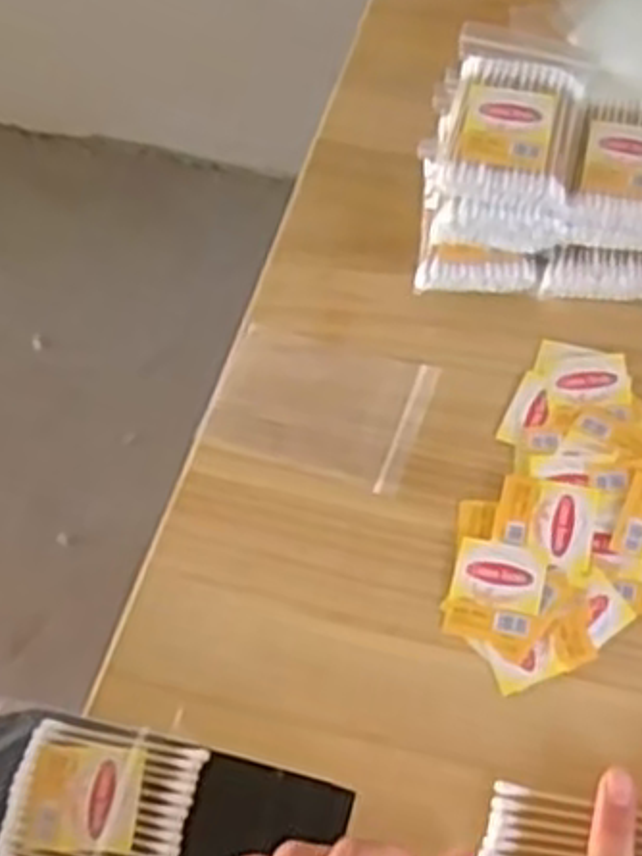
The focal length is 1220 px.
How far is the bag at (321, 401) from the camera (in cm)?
58.1
